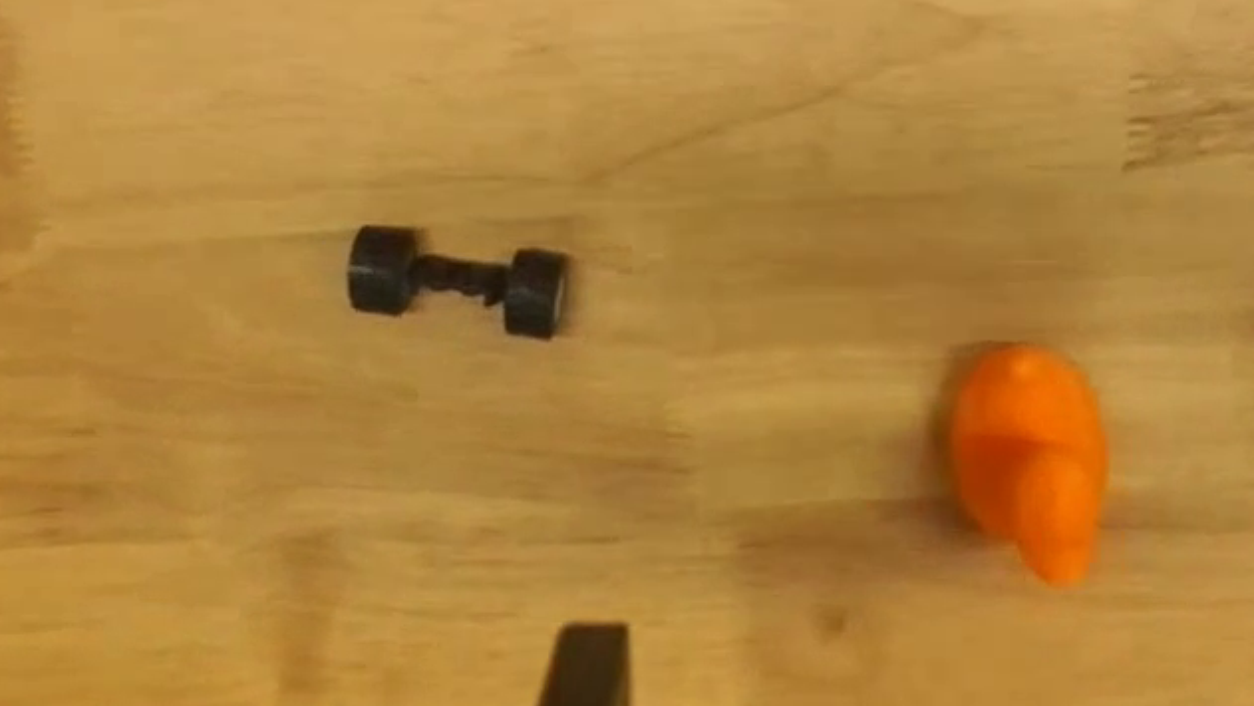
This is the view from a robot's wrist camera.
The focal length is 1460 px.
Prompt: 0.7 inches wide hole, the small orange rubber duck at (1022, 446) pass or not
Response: No.

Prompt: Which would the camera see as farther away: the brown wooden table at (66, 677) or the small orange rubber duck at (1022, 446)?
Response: The brown wooden table.

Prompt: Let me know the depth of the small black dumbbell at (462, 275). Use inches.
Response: 13.9 inches.

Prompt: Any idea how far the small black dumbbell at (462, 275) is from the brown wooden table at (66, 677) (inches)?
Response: 6.4 inches.

